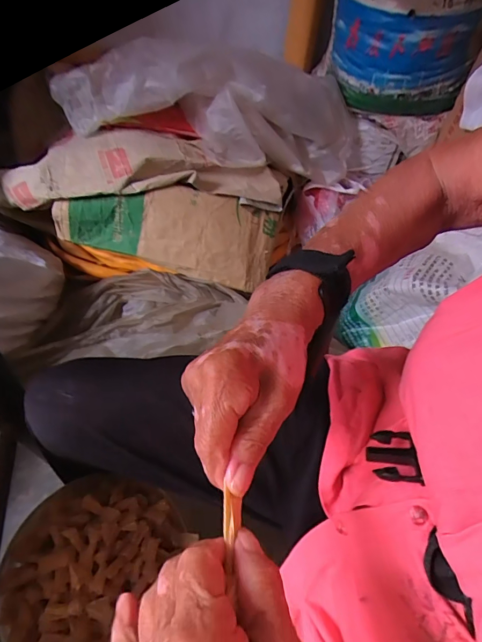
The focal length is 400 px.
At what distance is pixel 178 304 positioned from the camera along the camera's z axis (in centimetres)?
92.0

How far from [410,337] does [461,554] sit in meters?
0.588

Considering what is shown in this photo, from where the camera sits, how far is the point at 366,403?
0.341 meters

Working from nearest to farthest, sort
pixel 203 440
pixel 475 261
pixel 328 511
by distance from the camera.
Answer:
pixel 203 440
pixel 328 511
pixel 475 261

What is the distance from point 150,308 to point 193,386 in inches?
29.85

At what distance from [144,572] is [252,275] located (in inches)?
24.46

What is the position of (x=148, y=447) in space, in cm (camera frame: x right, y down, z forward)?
(-8.5, 11.7, 37.0)

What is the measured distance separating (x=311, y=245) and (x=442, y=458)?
0.168 m

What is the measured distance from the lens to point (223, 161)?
91.7 centimetres

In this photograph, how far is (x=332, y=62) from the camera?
3.023 feet

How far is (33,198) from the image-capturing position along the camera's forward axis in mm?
911

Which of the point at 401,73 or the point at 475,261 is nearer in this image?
the point at 475,261

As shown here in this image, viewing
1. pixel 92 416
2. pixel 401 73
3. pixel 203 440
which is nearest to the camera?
pixel 203 440

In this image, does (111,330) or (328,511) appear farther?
(111,330)

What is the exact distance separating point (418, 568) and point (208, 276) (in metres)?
0.773

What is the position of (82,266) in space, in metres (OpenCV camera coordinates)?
(-0.423, -0.145, 1.065)

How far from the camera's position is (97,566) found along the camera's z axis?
469mm

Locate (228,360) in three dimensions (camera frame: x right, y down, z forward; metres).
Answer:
(-0.006, 0.021, 0.213)

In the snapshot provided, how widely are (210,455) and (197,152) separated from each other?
878mm

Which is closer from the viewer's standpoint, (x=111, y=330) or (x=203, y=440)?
(x=203, y=440)

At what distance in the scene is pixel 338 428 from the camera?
1.117 ft

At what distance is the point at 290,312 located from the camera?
260 mm

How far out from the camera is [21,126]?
1.189 meters
